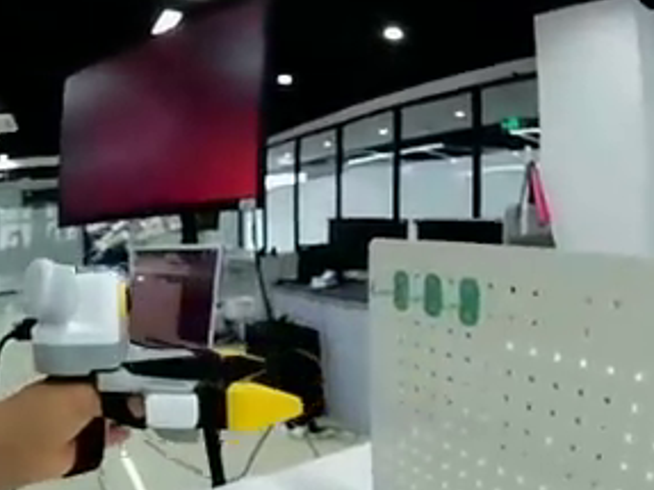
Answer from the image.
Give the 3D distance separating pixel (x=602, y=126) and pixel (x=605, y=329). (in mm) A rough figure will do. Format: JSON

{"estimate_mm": 2501}

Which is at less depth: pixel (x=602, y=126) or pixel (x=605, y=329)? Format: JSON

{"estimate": "pixel (x=605, y=329)"}

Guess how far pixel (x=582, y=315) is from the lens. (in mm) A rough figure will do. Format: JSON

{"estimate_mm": 339}

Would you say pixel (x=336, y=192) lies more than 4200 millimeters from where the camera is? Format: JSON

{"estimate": true}

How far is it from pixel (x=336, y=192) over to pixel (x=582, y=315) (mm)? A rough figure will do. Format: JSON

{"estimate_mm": 5062}

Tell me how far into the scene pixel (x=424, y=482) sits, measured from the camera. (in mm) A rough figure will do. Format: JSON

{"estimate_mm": 505}

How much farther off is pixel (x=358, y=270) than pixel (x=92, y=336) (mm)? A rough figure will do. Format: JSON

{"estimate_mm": 2841}

